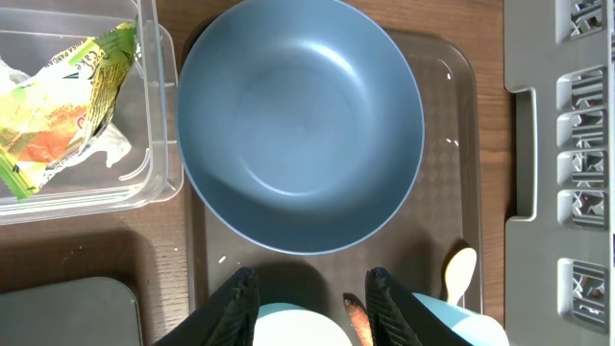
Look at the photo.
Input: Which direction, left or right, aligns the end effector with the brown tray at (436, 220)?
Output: Right
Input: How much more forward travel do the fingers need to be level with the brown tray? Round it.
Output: 8 inches
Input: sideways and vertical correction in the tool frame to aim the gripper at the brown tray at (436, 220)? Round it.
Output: Right: 5 inches and down: 5 inches
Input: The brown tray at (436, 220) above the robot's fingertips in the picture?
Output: Yes
